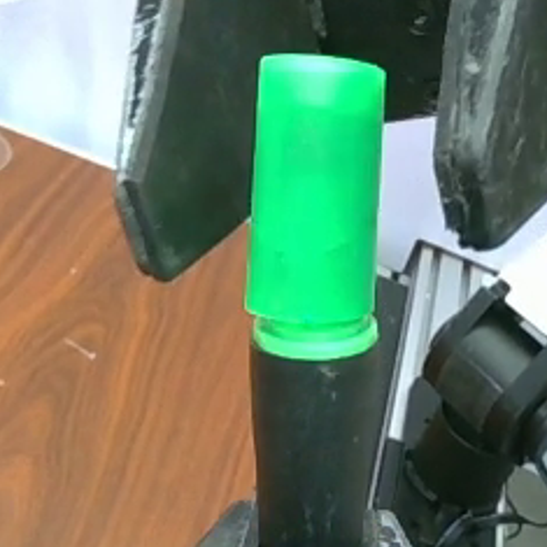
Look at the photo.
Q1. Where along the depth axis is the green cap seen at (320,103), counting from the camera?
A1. About 4.1 in.

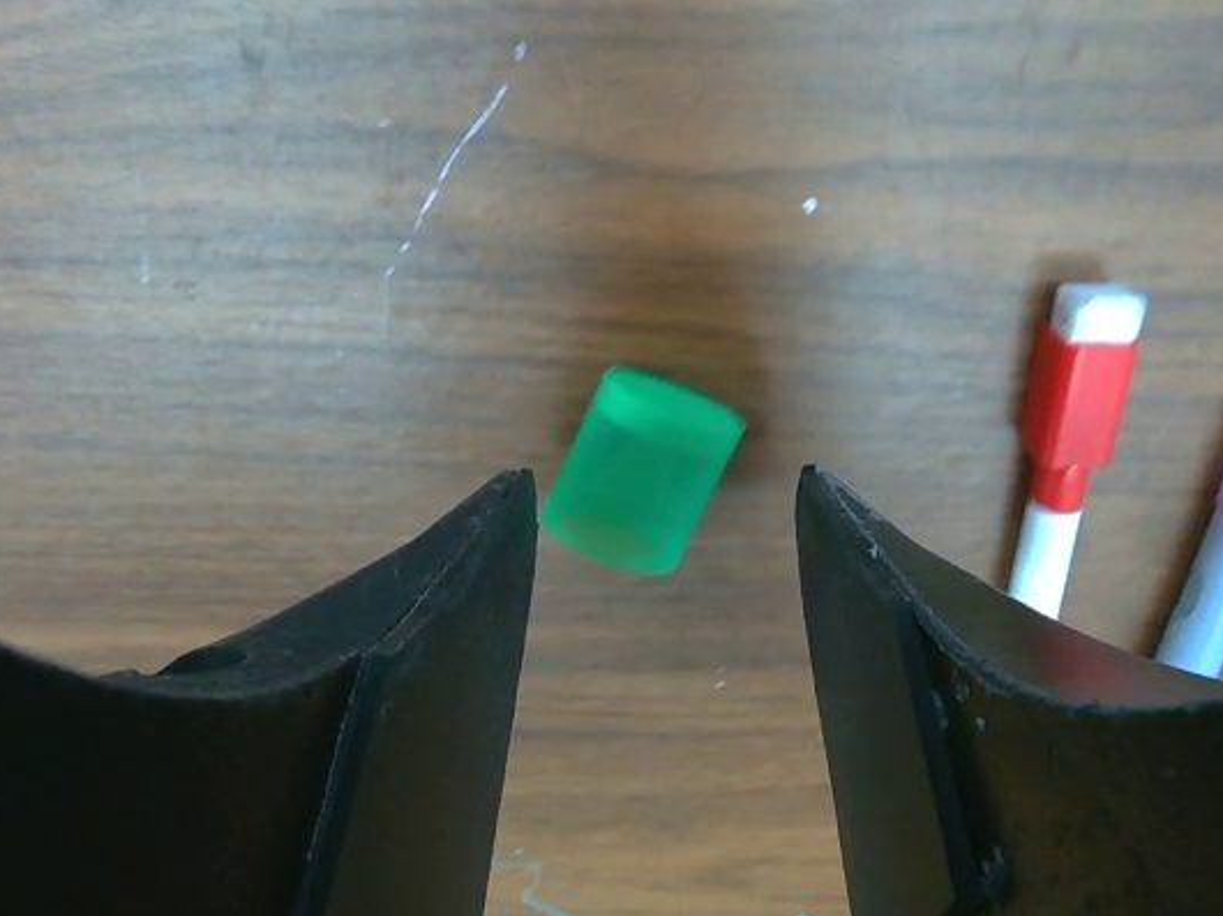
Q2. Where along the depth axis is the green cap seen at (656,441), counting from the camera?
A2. About 6.1 in.

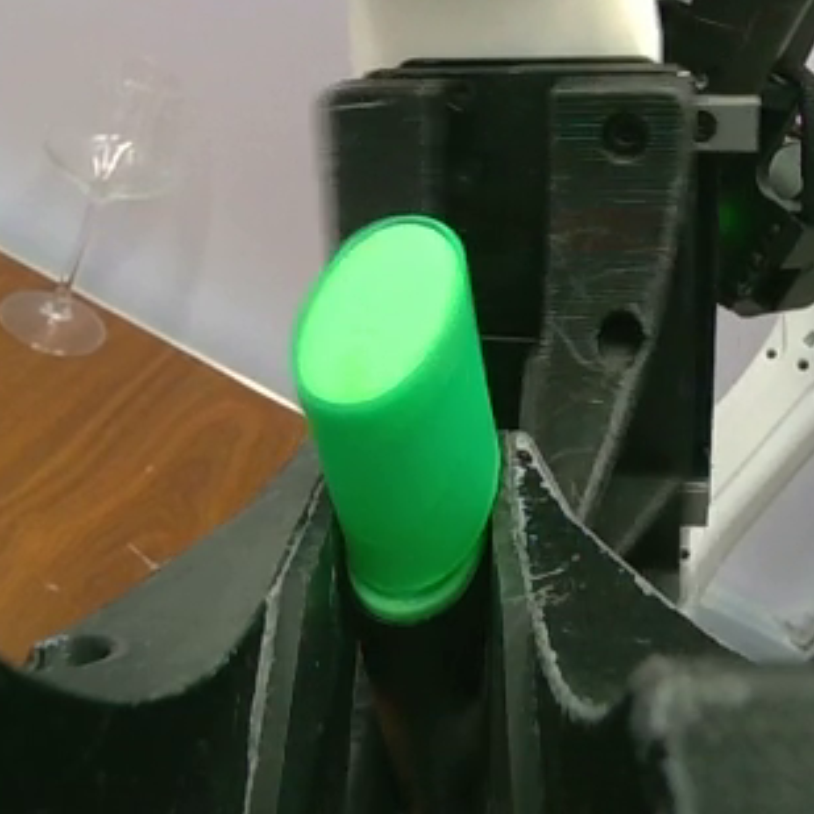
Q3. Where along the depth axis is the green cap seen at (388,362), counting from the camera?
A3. About 3.8 in.

